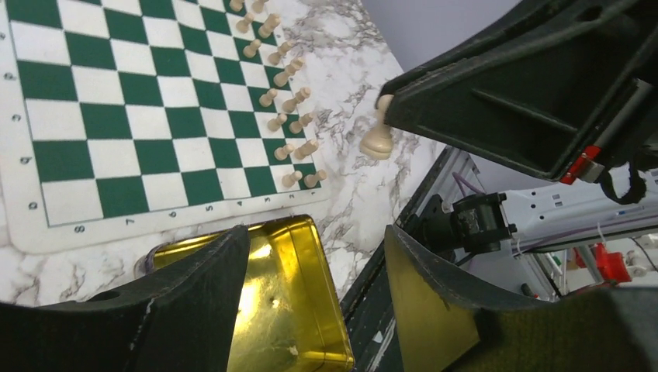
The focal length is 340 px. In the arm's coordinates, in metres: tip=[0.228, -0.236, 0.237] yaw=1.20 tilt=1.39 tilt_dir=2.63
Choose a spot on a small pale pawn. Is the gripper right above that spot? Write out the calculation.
Small pale pawn: pixel (293, 177)
Going straight down, the gripper lands at: (170, 297)
Gap right in the picture ≈ 0.110 m
Gap up in the picture ≈ 0.151 m
Picture right, in the arm's axes = (cos(yaw), sin(yaw)) = (cos(1.20), sin(1.20)) = (0.362, 0.932)
Picture up, in the arm's axes = (-sin(yaw), cos(yaw)) = (-0.932, 0.362)
Move = gap right × picture right + gap up × picture up = 0.110 × (0.362, 0.932) + 0.151 × (-0.932, 0.362) = (-0.101, 0.157) m
Goal = tip + move = (0.228, -0.236) + (-0.101, 0.157) = (0.127, -0.079) m
Length of the move = √((-0.101)² + 0.157²) = 0.187 m
Lined up (within 0.02 m)? 0.187 ≥ 0.02, so no
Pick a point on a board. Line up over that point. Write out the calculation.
Board: pixel (140, 143)
Going straight down, the gripper lands at: (170, 297)
Gap right in the picture ≈ -0.057 m
Gap up in the picture ≈ 0.139 m
Picture right, in the arm's axes = (cos(yaw), sin(yaw)) = (cos(1.20), sin(1.20)) = (0.362, 0.932)
Picture up, in the arm's axes = (-sin(yaw), cos(yaw)) = (-0.932, 0.362)
Move = gap right × picture right + gap up × picture up = -0.057 × (0.362, 0.932) + 0.139 × (-0.932, 0.362) = (-0.150, -0.003) m
Goal = tip + move = (0.228, -0.236) + (-0.150, -0.003) = (0.078, -0.239) m
Length of the move = √((-0.150)² + (-0.003)²) = 0.150 m
Lined up already (within 0.02 m)? 0.150 ≥ 0.02, so no
